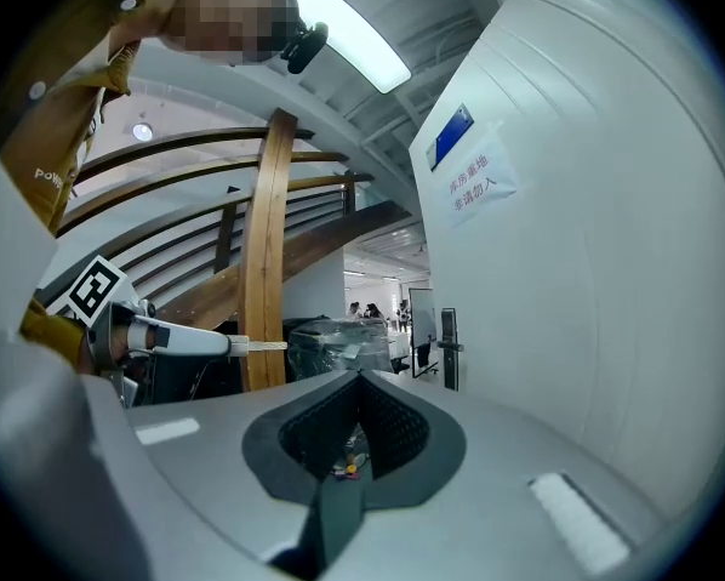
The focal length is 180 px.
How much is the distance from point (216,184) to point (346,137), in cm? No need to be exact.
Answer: 155 cm
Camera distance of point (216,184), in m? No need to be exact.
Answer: 1.50 m
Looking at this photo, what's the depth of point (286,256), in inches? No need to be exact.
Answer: 35 in
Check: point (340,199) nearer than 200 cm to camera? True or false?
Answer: false
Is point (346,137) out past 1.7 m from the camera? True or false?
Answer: false
